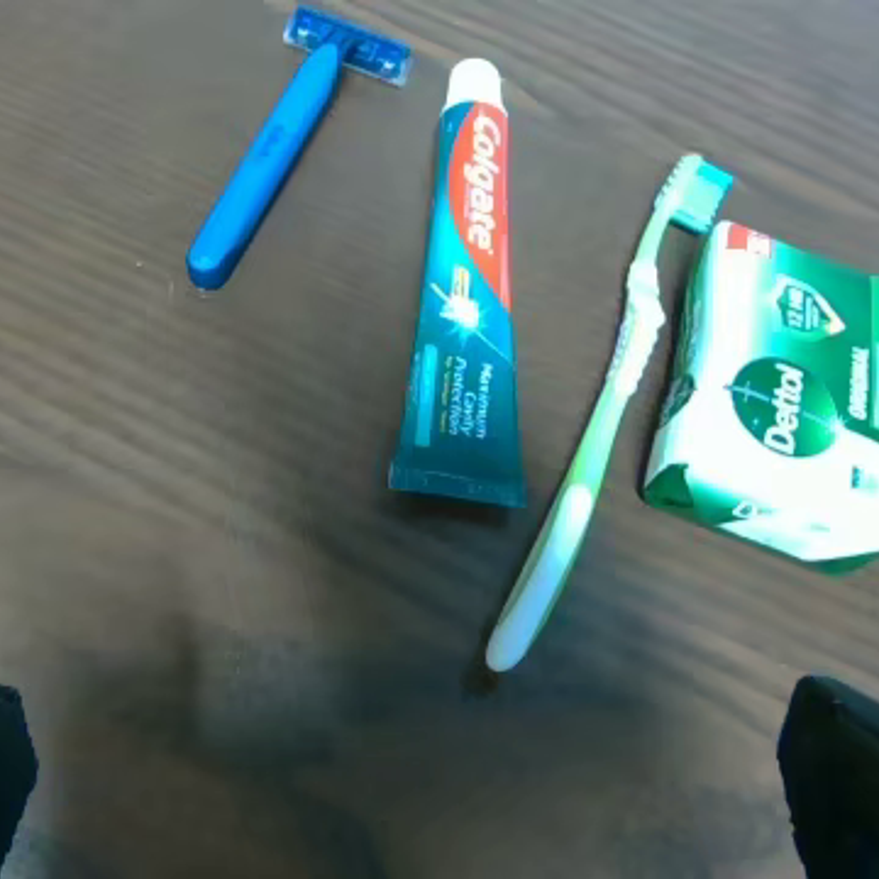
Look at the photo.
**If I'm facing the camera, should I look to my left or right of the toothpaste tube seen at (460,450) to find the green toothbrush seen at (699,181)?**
left

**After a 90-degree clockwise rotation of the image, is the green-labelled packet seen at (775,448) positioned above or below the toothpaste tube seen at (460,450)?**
below

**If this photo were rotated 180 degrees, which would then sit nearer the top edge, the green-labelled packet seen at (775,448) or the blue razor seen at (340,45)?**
the green-labelled packet

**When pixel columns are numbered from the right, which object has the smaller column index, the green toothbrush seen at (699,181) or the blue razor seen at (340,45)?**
the green toothbrush

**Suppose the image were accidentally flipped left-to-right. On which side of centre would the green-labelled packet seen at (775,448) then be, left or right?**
left

